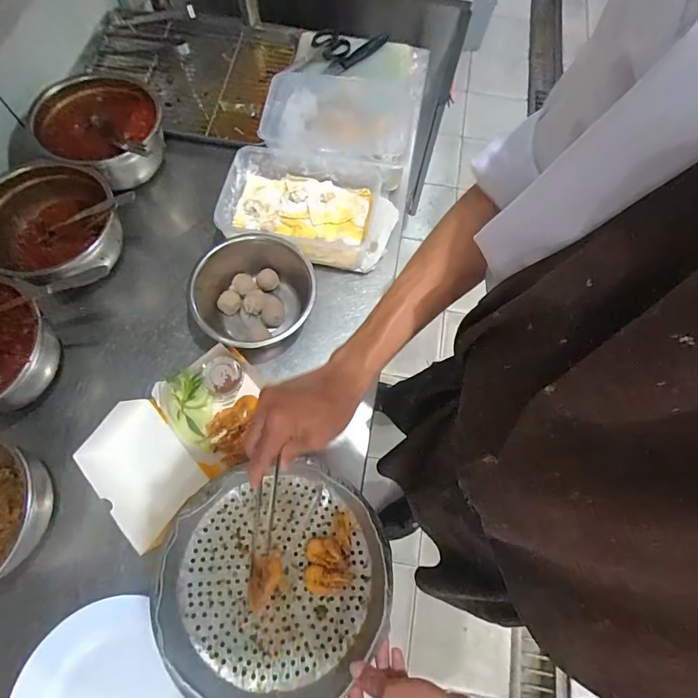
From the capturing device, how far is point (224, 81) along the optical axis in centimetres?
79.8

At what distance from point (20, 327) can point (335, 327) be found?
17.26 inches

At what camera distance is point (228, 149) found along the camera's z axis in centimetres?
75.7

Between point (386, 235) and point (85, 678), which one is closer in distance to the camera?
point (85, 678)

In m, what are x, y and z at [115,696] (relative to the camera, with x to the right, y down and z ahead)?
(-0.264, 0.393, 0.463)

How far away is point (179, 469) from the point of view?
533mm

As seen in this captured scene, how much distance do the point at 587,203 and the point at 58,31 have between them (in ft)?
3.840

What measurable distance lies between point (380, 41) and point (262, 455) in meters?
0.872

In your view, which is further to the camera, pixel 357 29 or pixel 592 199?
pixel 357 29

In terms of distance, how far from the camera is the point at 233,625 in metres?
0.462

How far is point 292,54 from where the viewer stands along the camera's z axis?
2.707 feet

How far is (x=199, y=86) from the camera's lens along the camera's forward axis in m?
0.793

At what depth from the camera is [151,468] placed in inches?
20.85

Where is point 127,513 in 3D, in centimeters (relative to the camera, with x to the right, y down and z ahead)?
(-27.5, 20.4, 50.8)

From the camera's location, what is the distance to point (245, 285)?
63.6cm

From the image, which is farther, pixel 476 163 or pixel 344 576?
pixel 344 576

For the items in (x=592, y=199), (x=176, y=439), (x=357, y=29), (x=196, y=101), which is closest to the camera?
(x=592, y=199)

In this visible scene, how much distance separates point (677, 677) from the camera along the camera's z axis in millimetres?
220

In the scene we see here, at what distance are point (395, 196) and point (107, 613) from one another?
2.404ft

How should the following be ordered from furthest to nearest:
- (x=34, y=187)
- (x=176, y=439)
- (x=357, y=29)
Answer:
(x=357, y=29) > (x=34, y=187) > (x=176, y=439)

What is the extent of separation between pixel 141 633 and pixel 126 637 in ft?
0.053

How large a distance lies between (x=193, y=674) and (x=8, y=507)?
0.298 meters

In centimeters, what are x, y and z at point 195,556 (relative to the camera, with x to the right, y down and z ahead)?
(-18.0, 24.3, 47.8)
